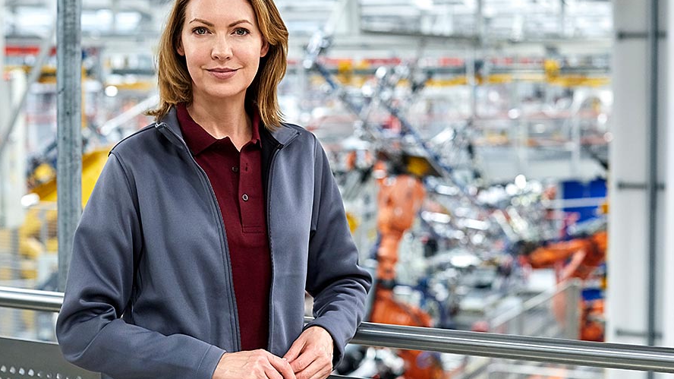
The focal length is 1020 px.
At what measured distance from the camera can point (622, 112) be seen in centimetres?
607

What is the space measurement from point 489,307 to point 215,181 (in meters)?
8.56

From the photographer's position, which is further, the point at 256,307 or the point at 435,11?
the point at 435,11

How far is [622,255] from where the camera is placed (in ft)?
20.3

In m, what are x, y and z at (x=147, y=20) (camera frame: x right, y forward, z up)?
(-3.39, 18.19, 3.03)

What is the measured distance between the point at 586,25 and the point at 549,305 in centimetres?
1525

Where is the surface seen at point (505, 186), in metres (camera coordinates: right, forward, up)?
(1.86, 11.21, 0.03)

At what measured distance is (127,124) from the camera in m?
14.9

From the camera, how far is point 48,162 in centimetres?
1028

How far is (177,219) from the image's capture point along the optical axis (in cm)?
168

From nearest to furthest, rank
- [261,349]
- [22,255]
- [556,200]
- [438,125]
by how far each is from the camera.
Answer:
1. [261,349]
2. [22,255]
3. [556,200]
4. [438,125]

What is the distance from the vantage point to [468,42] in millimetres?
12706

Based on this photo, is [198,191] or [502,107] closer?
[198,191]

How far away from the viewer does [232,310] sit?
1698 millimetres

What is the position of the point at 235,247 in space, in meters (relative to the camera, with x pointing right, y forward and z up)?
(-0.17, 1.71, -0.10)

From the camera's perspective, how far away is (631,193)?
20.2ft

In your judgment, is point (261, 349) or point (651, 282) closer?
point (261, 349)

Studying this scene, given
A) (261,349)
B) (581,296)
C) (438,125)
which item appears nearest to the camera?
(261,349)

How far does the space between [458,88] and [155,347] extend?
1576 cm

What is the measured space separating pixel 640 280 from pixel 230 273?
492cm

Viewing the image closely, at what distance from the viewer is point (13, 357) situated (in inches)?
95.6

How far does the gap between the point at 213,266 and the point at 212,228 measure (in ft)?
0.21

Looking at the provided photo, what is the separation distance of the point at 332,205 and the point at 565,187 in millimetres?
16622
